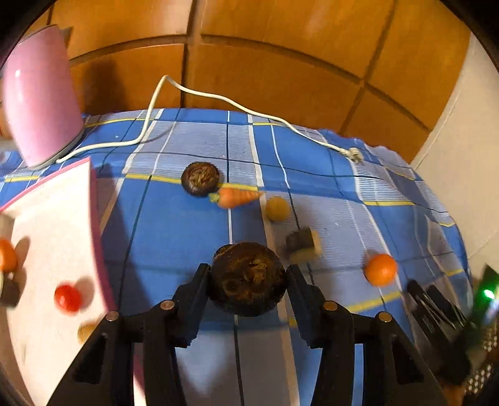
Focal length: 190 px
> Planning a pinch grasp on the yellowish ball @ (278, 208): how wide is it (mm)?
28
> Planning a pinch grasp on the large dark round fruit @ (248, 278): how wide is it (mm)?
44
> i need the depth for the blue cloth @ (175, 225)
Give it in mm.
177
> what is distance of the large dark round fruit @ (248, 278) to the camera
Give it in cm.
9.7
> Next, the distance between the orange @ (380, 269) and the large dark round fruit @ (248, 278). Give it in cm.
15.9
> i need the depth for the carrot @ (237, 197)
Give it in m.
0.197
